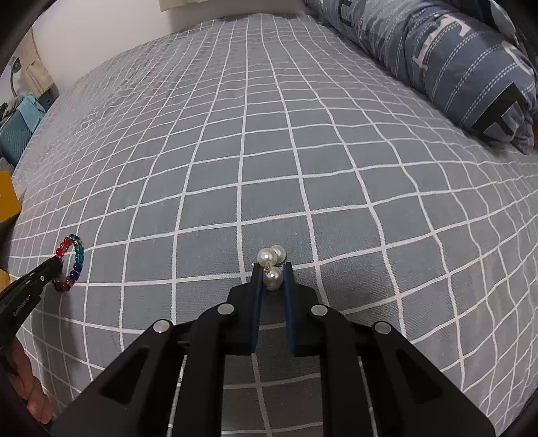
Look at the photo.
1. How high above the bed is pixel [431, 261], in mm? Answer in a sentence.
It's 0mm up.
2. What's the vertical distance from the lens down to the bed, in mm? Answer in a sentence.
It's 126mm up.
